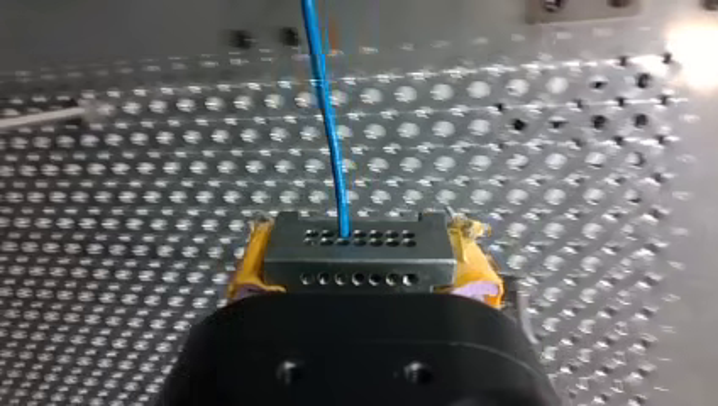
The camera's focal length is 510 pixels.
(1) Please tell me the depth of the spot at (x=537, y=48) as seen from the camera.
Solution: I'd say 10.5 inches.
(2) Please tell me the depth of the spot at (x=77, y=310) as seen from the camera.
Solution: I'd say 15.9 inches.
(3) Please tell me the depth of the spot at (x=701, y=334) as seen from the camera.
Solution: I'd say 11.6 inches.
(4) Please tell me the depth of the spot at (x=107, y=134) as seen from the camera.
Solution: I'd say 13.6 inches.
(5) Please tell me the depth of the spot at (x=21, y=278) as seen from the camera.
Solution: I'd say 16.0 inches.
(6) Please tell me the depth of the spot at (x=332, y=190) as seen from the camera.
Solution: I'd say 12.6 inches.
